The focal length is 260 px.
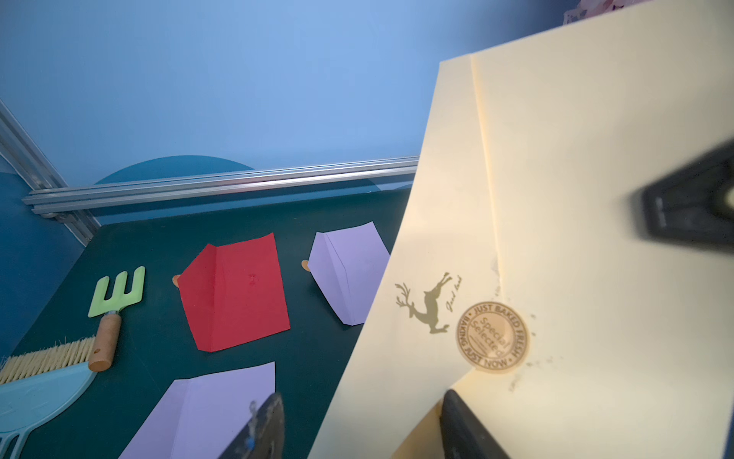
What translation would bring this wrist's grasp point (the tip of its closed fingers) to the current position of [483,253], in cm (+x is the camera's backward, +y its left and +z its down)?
(-1.2, -5.1, -4.9)

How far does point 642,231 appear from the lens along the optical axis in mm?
93

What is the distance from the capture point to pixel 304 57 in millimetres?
450

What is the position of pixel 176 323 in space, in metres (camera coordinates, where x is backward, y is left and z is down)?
(-0.382, 0.277, 0.101)

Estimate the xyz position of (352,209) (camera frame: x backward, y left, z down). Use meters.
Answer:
(-0.580, 0.021, -0.086)

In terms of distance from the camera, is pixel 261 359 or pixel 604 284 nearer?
pixel 604 284

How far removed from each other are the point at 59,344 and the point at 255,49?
50.4 centimetres

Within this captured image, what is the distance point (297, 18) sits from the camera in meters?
0.415

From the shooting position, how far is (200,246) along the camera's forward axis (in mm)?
490

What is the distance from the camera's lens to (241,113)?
48.0cm

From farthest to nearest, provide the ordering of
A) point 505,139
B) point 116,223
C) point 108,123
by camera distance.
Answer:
point 116,223 > point 108,123 > point 505,139

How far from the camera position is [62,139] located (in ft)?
1.435

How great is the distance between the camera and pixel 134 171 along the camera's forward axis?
1.626 feet

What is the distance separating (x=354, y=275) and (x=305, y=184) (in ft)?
0.769

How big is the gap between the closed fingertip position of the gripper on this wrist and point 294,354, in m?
0.287

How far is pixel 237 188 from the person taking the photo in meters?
0.523

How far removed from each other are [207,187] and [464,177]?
1.780ft

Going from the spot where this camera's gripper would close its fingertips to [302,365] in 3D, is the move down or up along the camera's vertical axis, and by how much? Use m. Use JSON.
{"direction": "down", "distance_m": 0.094}

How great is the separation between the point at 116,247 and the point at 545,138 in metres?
0.663

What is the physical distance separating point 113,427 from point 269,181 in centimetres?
41.8

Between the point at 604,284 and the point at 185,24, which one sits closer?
the point at 604,284

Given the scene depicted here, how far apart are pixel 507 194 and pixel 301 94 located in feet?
1.581

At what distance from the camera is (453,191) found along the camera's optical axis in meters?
0.121

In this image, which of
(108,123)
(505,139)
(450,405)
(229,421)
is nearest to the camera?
(450,405)

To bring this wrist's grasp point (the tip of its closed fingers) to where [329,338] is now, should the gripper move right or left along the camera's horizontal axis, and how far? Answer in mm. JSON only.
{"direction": "left", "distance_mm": 47}

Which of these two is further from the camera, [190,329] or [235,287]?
[235,287]

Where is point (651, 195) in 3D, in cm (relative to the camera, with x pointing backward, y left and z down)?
(-9.5, -10.7, -1.9)
